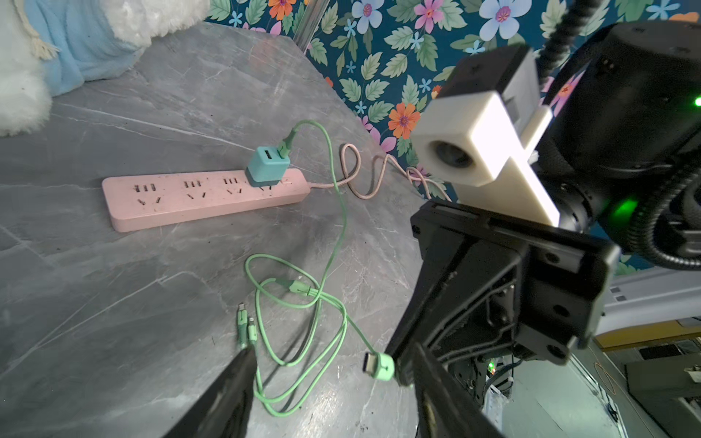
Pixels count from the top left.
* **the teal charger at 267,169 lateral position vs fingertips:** 8.5 cm to the left
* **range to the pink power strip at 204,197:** 26.9 cm
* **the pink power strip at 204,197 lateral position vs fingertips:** 14.8 cm to the left
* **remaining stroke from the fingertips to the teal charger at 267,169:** 22.5 cm
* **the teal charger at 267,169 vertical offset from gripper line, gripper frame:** 0.7 cm up
